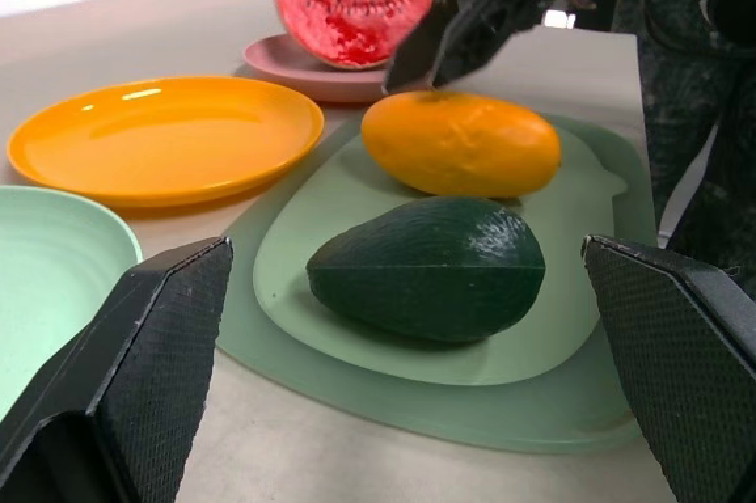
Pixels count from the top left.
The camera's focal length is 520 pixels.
**Question:** How far into the scene is the slice at pixel (351,26), counting from the camera? I need it in cm.
**Answer:** 47.8 centimetres

**Question:** Compared to 2.2 centimetres, is the avocado wider? Write 1 for yes and 0 for no.
**Answer:** 1

**Question:** How long is the avocado? I need it in cm.
**Answer:** 8.6 centimetres

**Question:** Quick check: how far is the avocado at pixel (447,269) from the slice at pixel (351,26)? I need it in cm.
**Answer:** 36.3 centimetres

**Question:** what depth is the yellow plate at pixel (168,142) at
I need it in cm.
**Answer:** 34.4 centimetres

